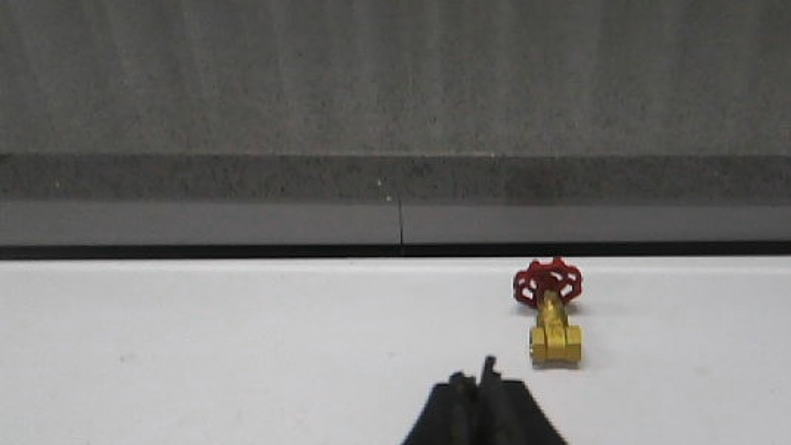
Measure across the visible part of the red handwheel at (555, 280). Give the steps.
Physical span ≈ 5.0 cm
Edge pixels: (514, 285), (581, 278)
Span in the image = √((581 − 514)² + (285 − 278)²) = 67 px
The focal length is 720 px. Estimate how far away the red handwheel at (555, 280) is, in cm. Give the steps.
Distance = focal length × physical span / span in the image = 720 × 5.0 / 67 = 53.7 cm
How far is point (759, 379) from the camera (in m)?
0.489
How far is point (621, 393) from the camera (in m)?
0.478
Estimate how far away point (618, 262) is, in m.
0.602
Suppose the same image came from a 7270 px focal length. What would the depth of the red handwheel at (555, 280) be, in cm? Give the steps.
Distance = focal length × physical span / span in the image = 7270 × 5.0 / 67 = 542.5 cm
